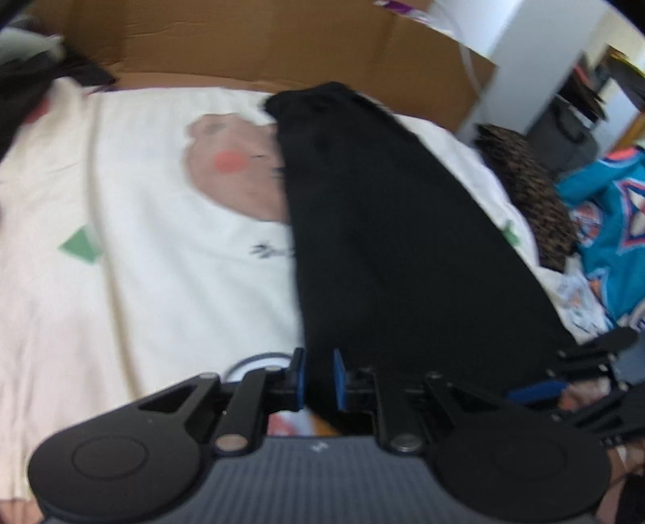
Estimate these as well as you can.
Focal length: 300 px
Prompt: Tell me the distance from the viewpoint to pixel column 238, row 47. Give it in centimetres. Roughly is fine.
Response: 39cm

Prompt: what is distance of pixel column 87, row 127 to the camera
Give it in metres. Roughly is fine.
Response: 0.23m

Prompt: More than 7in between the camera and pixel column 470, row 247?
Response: yes

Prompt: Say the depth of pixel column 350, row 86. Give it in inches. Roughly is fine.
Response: 19in

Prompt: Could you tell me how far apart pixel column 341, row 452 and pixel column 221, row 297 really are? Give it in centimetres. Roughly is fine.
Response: 17cm

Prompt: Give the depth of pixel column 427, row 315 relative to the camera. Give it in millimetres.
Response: 348mm

